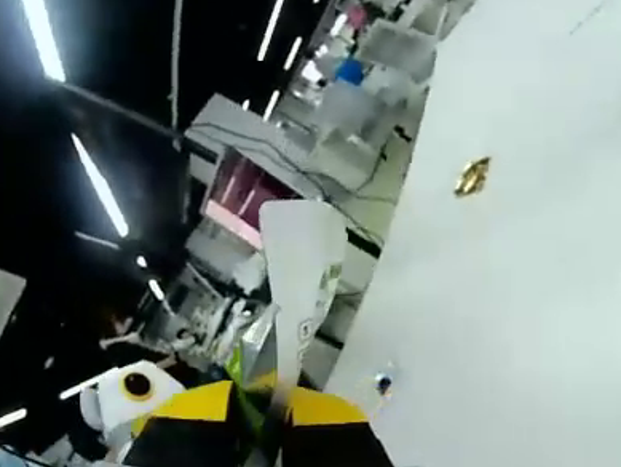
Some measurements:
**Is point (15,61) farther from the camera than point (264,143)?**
no

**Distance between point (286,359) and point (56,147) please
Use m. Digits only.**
2.95

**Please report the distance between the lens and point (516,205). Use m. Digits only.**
0.33

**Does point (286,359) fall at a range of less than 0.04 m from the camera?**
no

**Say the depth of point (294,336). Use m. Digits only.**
0.09

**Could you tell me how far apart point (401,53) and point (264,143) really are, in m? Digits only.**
3.13

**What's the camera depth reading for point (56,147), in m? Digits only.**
2.10

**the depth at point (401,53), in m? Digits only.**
1.74

